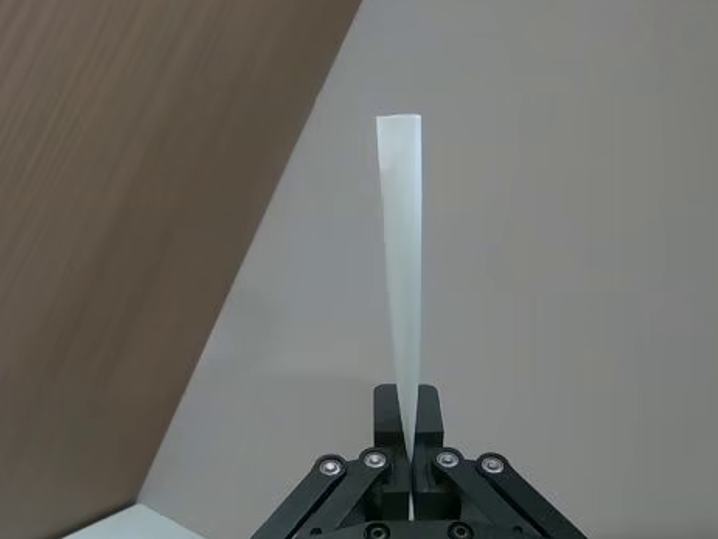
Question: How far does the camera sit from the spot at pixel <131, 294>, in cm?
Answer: 57.1 cm

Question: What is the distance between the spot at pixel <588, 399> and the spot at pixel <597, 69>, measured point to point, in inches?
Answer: 14.8 in

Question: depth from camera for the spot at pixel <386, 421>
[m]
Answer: 0.163 m

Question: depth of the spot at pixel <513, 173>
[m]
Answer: 0.707 m

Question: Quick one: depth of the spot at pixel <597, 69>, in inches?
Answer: 27.2 in

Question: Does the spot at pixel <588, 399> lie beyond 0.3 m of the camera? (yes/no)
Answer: Yes

